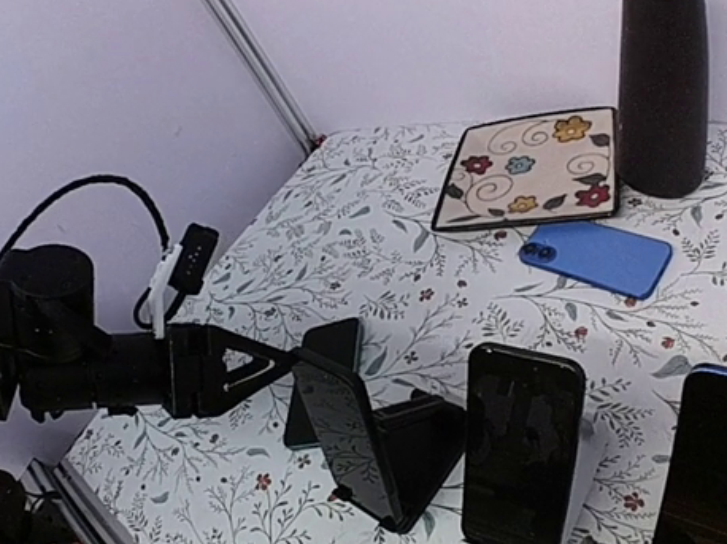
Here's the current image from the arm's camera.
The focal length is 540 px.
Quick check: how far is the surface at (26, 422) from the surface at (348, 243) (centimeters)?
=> ~54.7 cm.
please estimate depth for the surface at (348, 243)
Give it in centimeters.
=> ~69.2 cm.
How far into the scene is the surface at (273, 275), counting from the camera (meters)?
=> ~0.721 m.
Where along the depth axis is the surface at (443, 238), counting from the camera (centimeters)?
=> ~61.1 cm.
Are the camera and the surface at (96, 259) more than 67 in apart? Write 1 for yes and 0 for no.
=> 0
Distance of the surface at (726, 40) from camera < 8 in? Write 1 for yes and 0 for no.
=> 0
